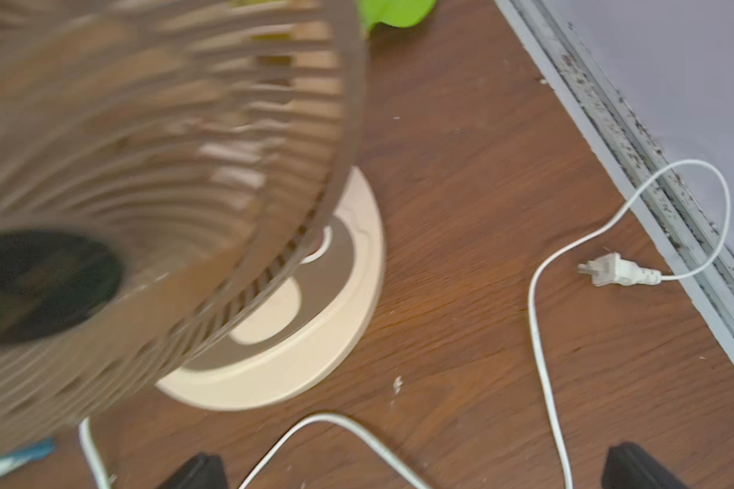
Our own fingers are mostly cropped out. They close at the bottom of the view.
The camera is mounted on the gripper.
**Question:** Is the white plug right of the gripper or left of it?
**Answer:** right

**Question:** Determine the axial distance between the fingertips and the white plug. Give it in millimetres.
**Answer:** approx. 189 mm

